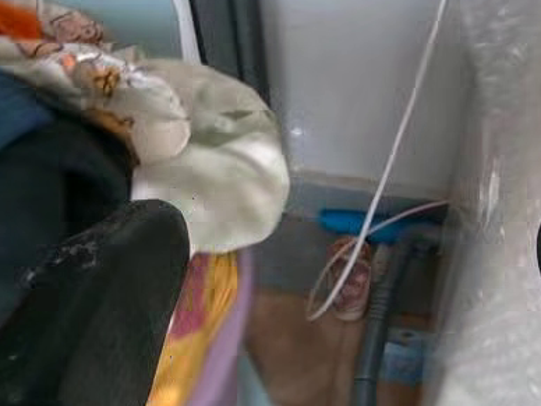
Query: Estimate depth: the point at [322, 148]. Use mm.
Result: 970 mm
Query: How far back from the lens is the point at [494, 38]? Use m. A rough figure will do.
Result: 0.23 m
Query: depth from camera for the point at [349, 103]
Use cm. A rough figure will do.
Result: 89 cm
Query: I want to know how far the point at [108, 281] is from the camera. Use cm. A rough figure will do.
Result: 7 cm
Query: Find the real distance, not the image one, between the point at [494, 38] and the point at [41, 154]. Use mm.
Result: 189 mm
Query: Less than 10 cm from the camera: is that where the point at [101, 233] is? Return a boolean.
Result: true
